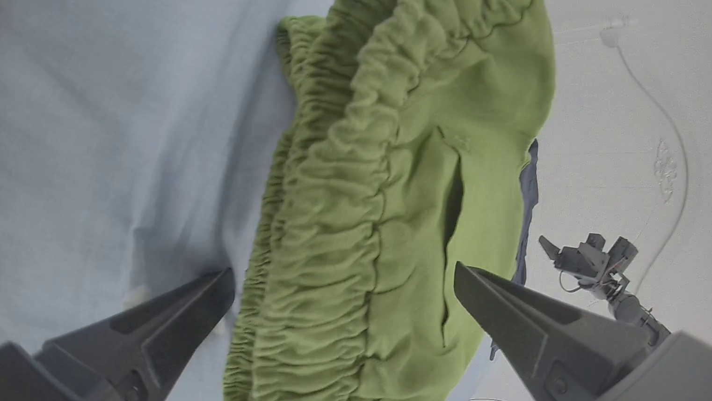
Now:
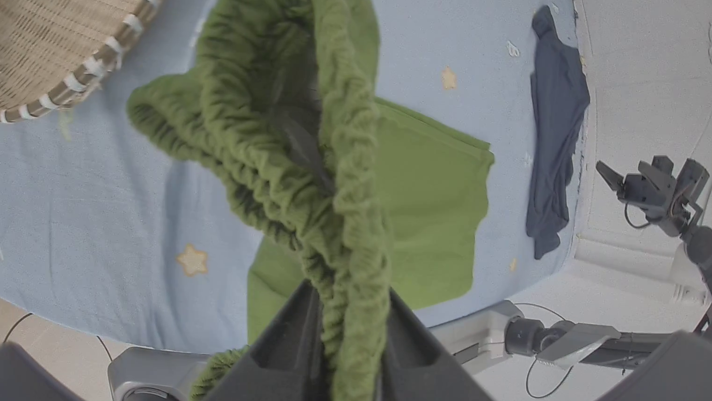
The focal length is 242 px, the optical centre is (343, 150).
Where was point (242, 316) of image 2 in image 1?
out of view
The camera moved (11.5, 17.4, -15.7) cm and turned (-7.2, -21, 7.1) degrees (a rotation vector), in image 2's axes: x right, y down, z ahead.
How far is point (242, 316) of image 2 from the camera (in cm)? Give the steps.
Match in image 1: out of view, so can't triangulate
Depth ≈ 24.4 cm
